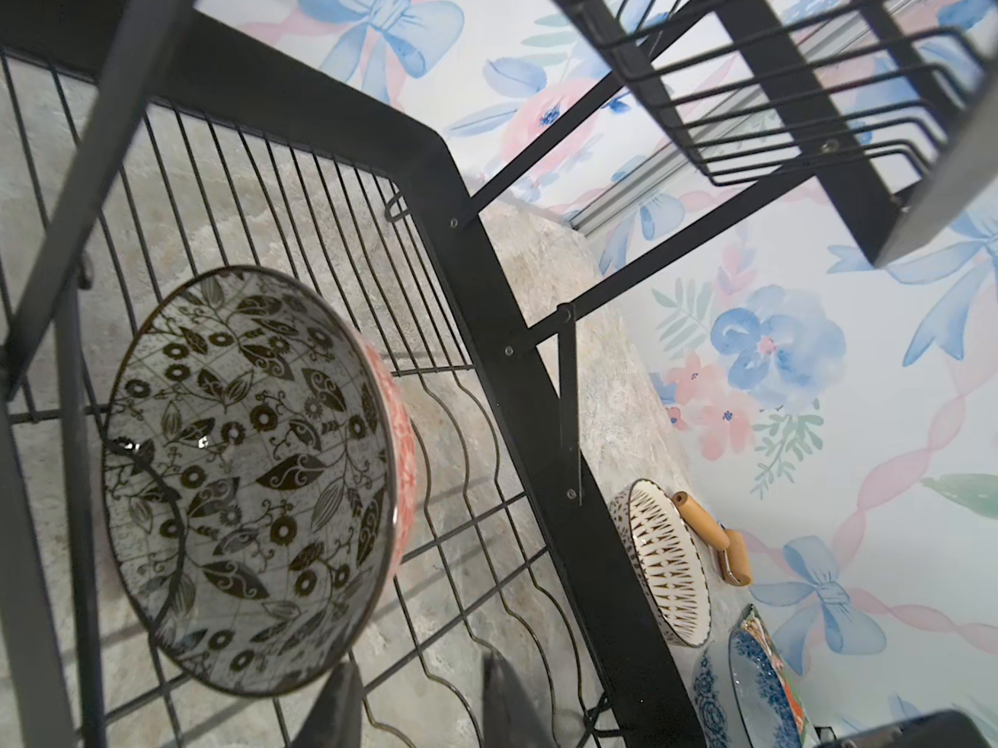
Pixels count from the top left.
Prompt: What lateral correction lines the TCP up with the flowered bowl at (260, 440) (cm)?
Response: About 6.2 cm left.

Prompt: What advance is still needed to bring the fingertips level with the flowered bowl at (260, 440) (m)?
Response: That'd be 0.101 m.

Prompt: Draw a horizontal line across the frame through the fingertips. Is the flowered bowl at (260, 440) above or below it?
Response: In the frame, the flowered bowl at (260, 440) is above the fingertips.

